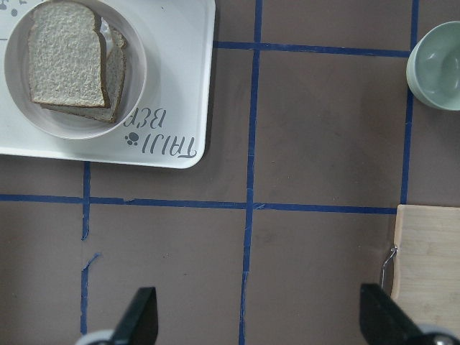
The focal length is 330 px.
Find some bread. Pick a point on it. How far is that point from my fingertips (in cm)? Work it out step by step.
Where the fingertips would meet: pixel (256, 295), depth ~ 16.0 cm
Bread: pixel (67, 59), depth ~ 43.2 cm
Ahead = object depth - fingertip depth = 43.2 - 16.0 = 27.2 cm
Right of the fingertips ~ -22.8 cm
Down from the fingertips ~ -20.5 cm
Distance = sqrt(ahead**2 + right**2 + down**2) = sqrt(27.2**2 + (-22.8)**2 + (-20.5)**2) = 41.0 cm
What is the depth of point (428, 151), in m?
0.505
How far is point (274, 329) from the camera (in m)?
0.516
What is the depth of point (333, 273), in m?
0.513
